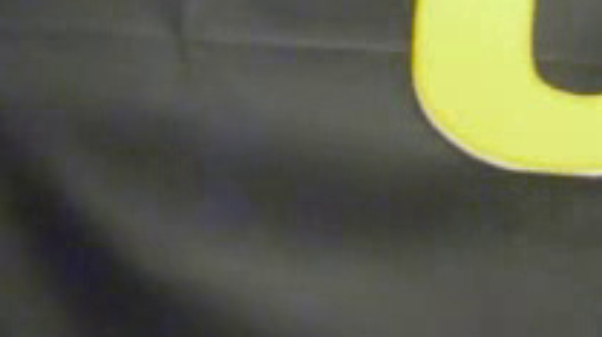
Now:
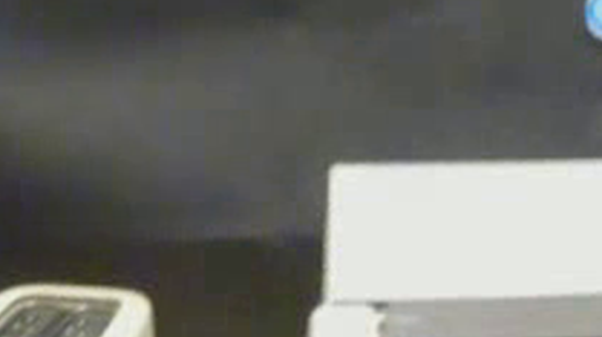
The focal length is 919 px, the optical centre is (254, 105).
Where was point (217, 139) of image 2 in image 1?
[440, 335]
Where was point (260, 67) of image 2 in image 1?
[489, 274]
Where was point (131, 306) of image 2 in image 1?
out of view
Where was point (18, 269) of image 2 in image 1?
out of view
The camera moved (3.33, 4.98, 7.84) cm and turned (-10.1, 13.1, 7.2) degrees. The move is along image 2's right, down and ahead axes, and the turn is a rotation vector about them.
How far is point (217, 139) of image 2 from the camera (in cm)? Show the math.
In image 1: (440, 335)
Lens distortion: too large to triangulate
Depth ~ 81.3 cm
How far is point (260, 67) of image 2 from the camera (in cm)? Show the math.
In image 1: (489, 274)
Lens distortion: too large to triangulate
Depth ~ 81.3 cm
